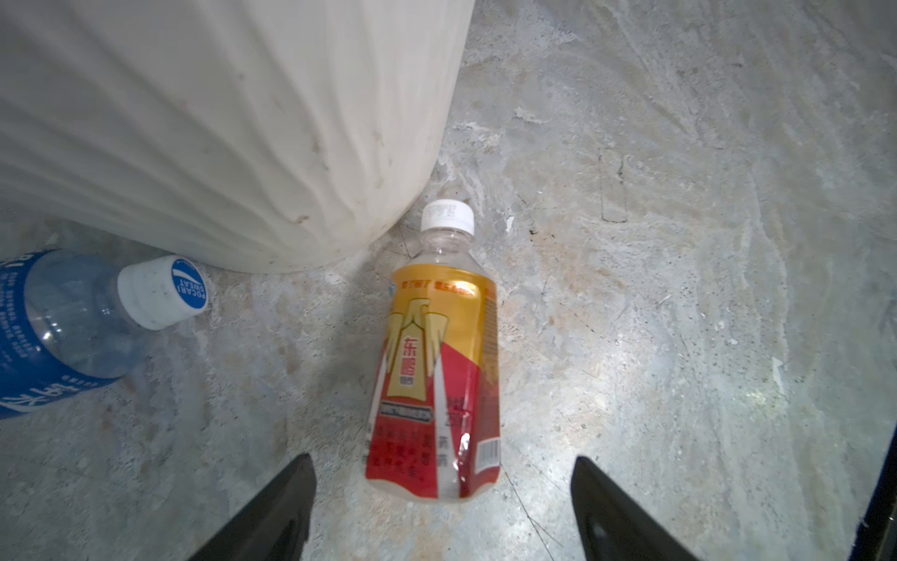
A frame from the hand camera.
If the white cap at (x=163, y=295) got shoved away from the bottle at (x=434, y=442), would it move to the right from the camera's view? -> No
Which side of the bottle at (x=434, y=442), left or right in the camera view, faces away from the white cap at (x=163, y=295)? -> Right
